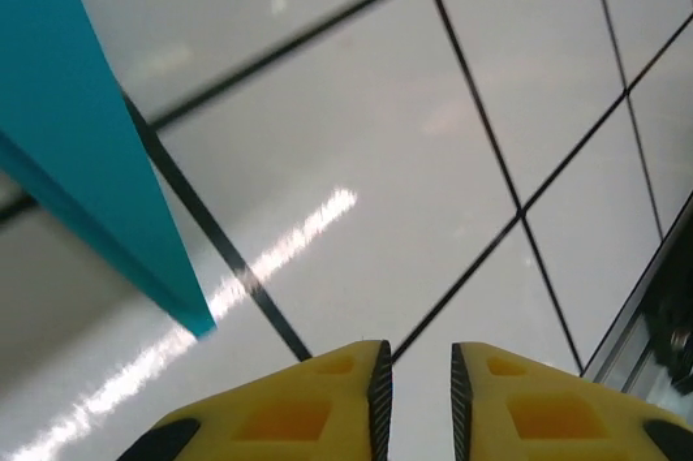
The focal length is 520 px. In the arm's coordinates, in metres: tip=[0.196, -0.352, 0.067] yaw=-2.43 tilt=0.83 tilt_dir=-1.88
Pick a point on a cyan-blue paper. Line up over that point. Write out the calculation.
Cyan-blue paper: at (70, 147)
Where the gripper would land: (269, 295)
Offset right in the picture ≈ -0.043 m
Offset up in the picture ≈ 0.040 m
Picture right, in the arm's axes = (cos(yaw), sin(yaw)) = (cos(-2.43), sin(-2.43)) = (-0.757, -0.653)
Picture up, in the arm's axes = (-sin(yaw), cos(yaw)) = (0.653, -0.757)
Move = offset right × picture right + offset up × picture up = -0.043 × (-0.757, -0.653) + 0.040 × (0.653, -0.757) = (0.059, -0.002) m
Target = tip + move = (0.196, -0.352) + (0.059, -0.002) = (0.255, -0.354) m
Distance to move = √(0.059² + (-0.002)²) = 0.059 m
Lined up to begin with (within 0.02 m)? 0.059 ≥ 0.02, so no
